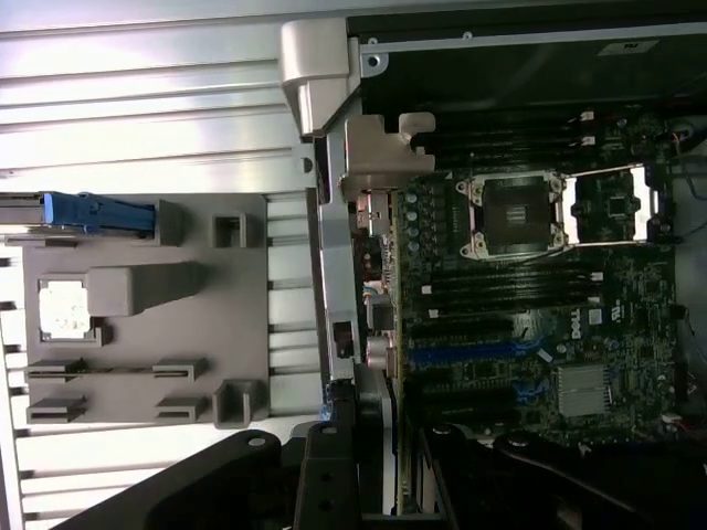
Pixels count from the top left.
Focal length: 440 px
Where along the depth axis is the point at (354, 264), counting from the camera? Roughly 0.231 metres from the viewpoint.
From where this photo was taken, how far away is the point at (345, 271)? I'd estimate 0.228 metres.
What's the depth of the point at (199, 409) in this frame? Somewhere near 0.379 metres.
